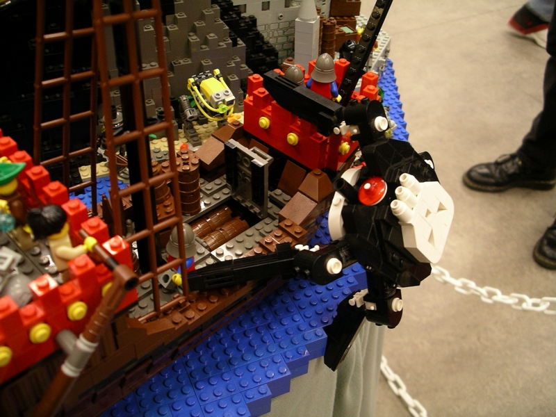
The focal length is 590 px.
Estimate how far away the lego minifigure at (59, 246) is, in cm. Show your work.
Edges: (27, 214), (68, 277)
True span ≈ 3.2 cm
Span in the image = √((68 − 27)² + (277 − 214)²) = 75 px
Distance = focal length × true span / span in the image = 590 × 3.2 / 75 = 25.2 cm
